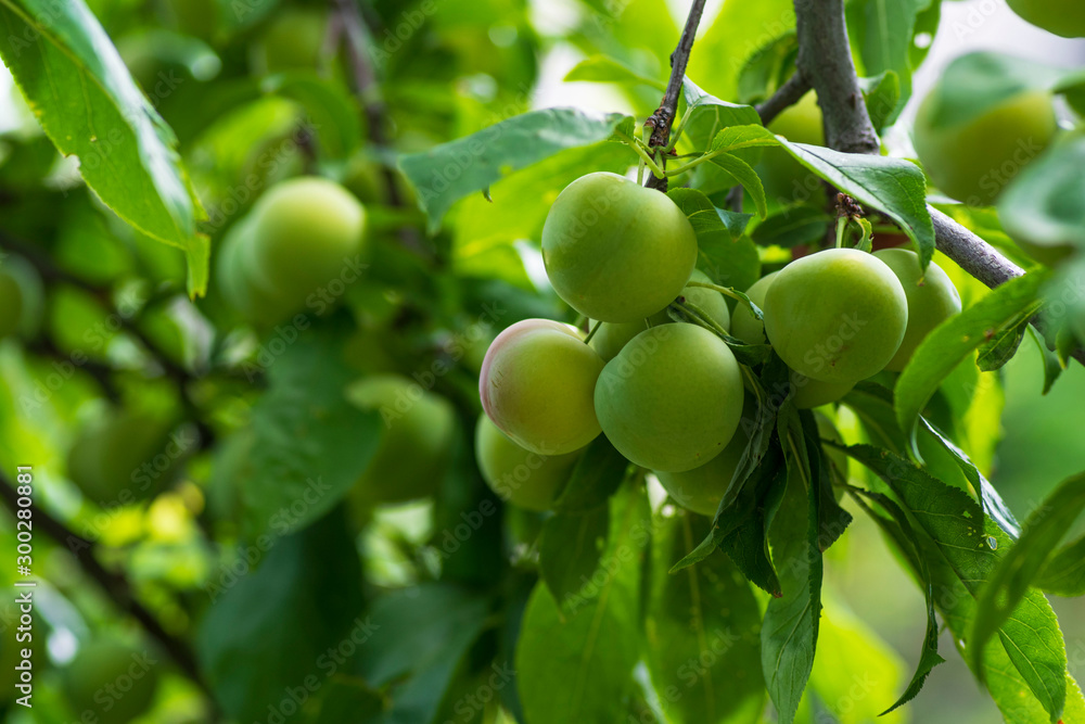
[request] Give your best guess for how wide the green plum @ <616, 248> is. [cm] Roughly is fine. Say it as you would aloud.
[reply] four centimetres
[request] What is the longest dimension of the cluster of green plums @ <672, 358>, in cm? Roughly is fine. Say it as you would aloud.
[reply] twelve centimetres
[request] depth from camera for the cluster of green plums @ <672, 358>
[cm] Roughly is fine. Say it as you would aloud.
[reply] thirty-one centimetres
